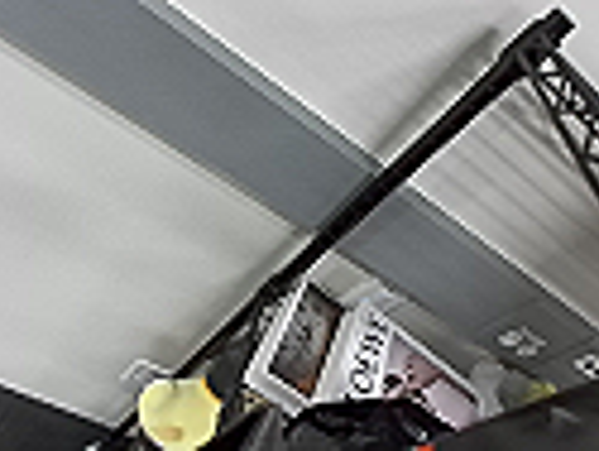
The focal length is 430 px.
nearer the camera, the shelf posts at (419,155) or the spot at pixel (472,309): The shelf posts at (419,155)
